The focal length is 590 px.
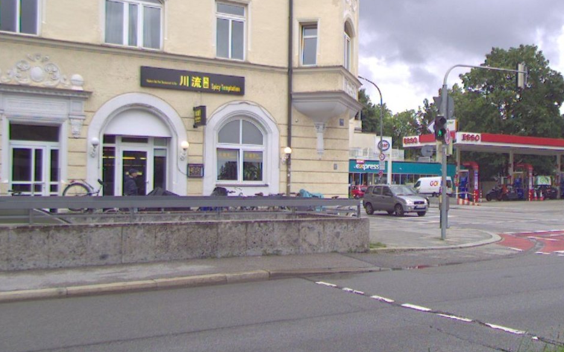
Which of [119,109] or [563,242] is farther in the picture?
[119,109]

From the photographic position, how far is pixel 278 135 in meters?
21.2

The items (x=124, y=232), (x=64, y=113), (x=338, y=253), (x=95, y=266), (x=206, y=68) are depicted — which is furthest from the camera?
(x=206, y=68)

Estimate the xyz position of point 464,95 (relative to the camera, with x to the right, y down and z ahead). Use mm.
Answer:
(24182, -10172, 77001)

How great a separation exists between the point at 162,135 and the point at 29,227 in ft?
33.6

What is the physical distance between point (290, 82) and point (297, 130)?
5.44ft

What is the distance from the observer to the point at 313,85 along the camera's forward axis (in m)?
21.1

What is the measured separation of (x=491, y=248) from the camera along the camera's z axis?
1337 centimetres

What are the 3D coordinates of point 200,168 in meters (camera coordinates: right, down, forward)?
(-2.67, -0.26, 19.90)

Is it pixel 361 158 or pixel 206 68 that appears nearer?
pixel 206 68

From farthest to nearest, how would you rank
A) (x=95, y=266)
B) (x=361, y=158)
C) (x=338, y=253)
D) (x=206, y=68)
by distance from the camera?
(x=361, y=158) → (x=206, y=68) → (x=338, y=253) → (x=95, y=266)

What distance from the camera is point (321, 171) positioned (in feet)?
72.4

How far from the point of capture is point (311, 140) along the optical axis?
2184 cm

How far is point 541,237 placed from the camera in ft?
51.3

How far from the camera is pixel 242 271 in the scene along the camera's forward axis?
9.78m

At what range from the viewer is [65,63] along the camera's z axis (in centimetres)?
1811

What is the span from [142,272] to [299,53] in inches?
536

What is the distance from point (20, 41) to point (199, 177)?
21.2 feet

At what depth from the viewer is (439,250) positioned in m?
12.8

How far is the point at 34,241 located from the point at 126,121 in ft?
31.3

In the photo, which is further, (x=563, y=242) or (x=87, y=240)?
(x=563, y=242)

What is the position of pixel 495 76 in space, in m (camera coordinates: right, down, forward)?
(26.72, -11.95, 72.35)

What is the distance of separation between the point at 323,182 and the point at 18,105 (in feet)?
34.1
